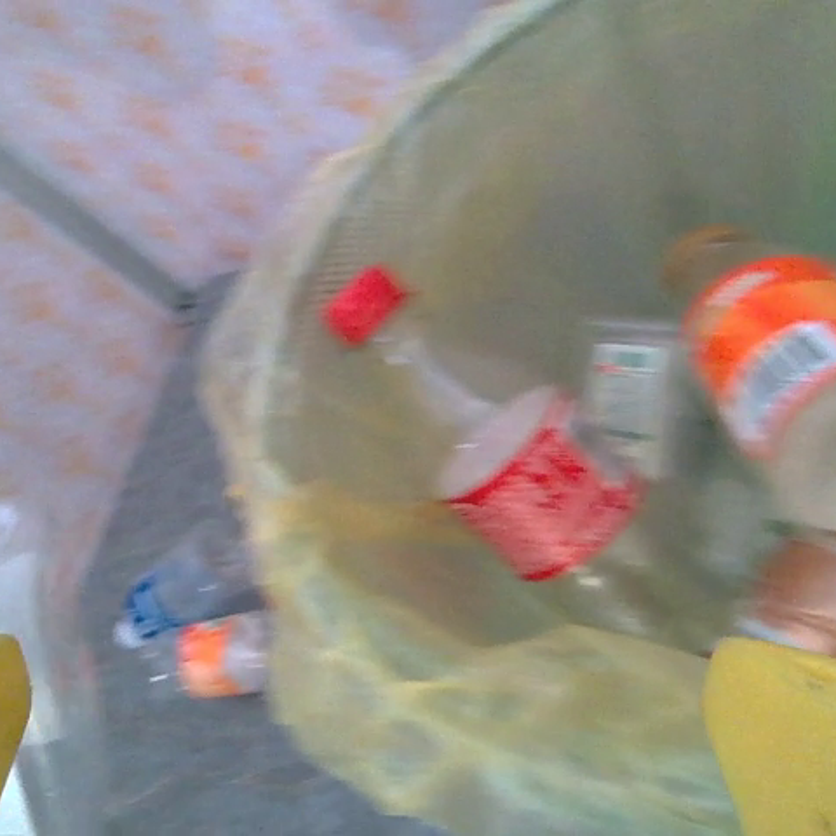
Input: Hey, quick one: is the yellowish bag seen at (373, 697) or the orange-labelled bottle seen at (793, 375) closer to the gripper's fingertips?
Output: yellowish bag
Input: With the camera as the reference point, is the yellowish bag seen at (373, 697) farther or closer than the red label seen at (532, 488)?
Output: closer
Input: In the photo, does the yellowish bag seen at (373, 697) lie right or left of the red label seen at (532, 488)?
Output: left
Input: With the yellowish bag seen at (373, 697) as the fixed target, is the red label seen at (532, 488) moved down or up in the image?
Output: down
